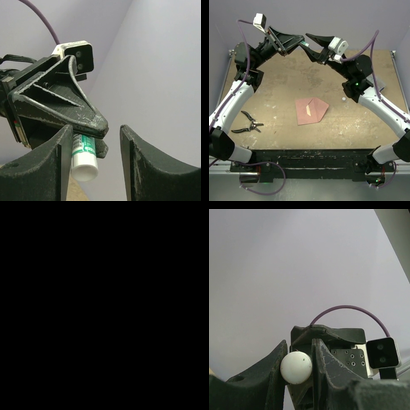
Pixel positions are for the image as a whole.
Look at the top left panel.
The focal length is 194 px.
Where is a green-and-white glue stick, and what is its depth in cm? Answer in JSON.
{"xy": [84, 156], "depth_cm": 13.5}
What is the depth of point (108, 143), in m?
0.767
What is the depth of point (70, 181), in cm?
83.3
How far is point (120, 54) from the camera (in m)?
0.785
